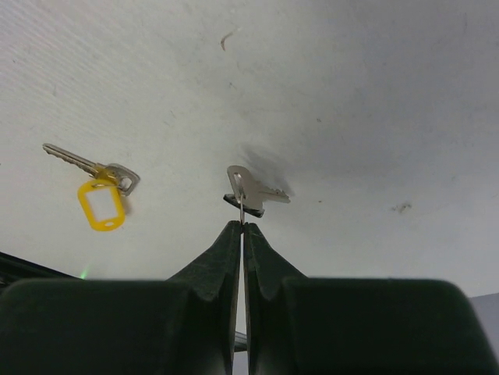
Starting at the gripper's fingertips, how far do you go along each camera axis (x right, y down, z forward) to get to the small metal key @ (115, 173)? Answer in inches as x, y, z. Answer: (-3.0, -1.0, 1.4)
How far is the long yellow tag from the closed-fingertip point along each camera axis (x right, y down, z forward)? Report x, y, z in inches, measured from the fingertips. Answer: (-3.5, -0.5, 1.5)
